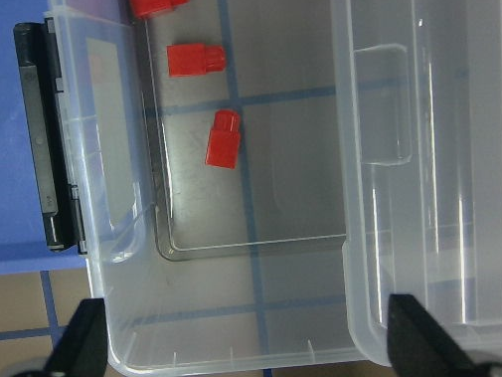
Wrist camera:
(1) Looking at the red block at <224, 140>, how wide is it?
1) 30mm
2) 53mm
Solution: 1
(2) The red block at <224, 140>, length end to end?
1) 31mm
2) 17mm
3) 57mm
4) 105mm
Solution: 3
